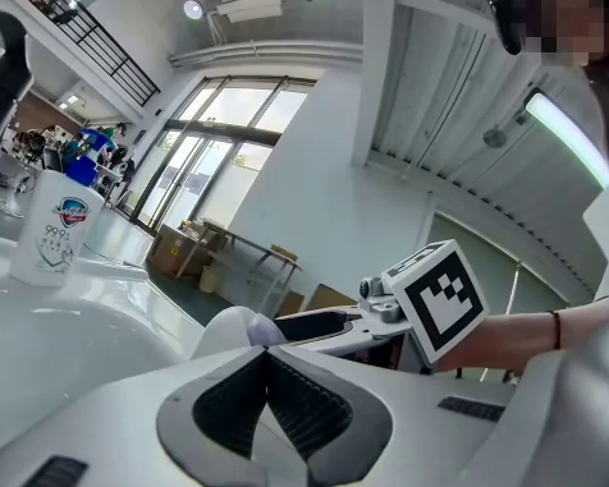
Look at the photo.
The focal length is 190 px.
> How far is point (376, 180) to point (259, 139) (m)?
About 2.076 metres
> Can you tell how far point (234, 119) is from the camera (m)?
About 3.391 metres
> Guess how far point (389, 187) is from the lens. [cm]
About 245.0 centimetres
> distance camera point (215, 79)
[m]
About 3.869 metres
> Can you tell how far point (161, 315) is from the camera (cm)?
About 20.6 centimetres
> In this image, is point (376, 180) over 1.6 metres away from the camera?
Yep
